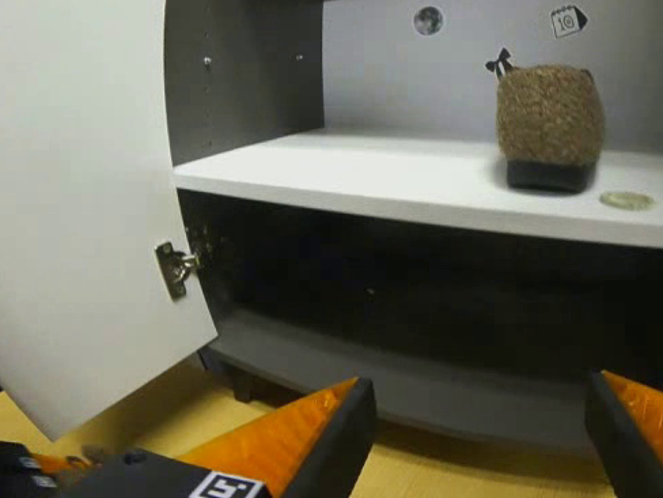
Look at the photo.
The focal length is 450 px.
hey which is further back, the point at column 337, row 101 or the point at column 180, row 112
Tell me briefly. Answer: Farther: the point at column 337, row 101
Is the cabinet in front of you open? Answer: Yes, its door is swung open so the inside can be seen.
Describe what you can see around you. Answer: An open cabinet stands ahead, with its door swung out to the left and an empty-looking dark space below a shelf. On the shelf are a rough-textured, blocky object with a dark base and a small flat oval item, and there are a few stickers on the back panel, including a moon. Your gripper's two fingers are at the bottom of the view, above a light wood-coloured surface.
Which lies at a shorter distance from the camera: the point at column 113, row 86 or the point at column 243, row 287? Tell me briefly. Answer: Should be the point at column 113, row 86.
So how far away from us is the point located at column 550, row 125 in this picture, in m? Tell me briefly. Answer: Close to 0.211 m.
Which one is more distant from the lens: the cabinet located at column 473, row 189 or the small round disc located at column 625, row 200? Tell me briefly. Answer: The cabinet lies farther out.
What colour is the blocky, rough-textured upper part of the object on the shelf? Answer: Brown
